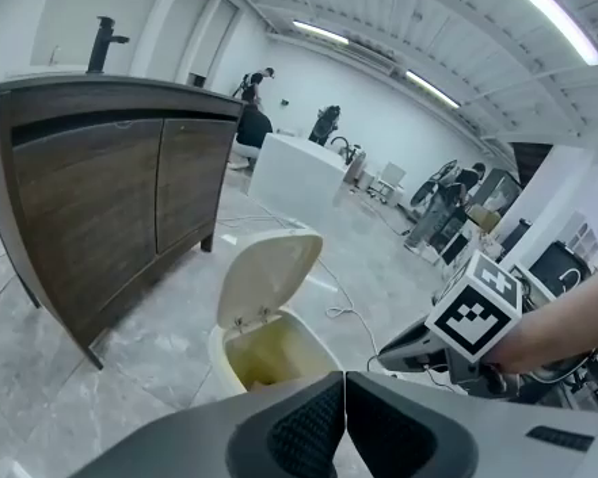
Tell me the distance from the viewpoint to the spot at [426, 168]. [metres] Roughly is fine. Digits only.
4.06
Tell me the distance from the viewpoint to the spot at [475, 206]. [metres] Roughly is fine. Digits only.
2.54
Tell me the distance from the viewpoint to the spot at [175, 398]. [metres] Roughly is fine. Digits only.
0.49
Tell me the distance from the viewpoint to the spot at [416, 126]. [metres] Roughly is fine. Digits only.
3.83
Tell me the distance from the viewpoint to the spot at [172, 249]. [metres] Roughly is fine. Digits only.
0.76
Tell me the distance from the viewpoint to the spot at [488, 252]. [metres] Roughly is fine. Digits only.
1.76
